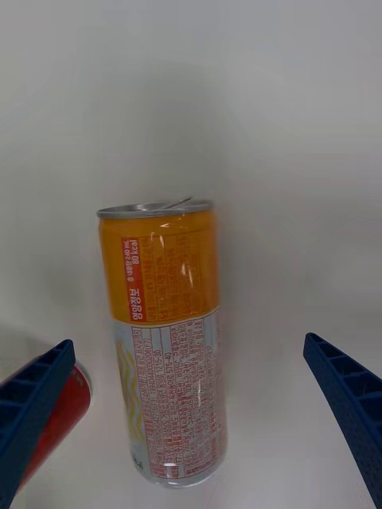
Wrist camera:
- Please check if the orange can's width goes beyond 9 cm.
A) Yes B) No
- B) No
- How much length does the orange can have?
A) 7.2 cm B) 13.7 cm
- B) 13.7 cm
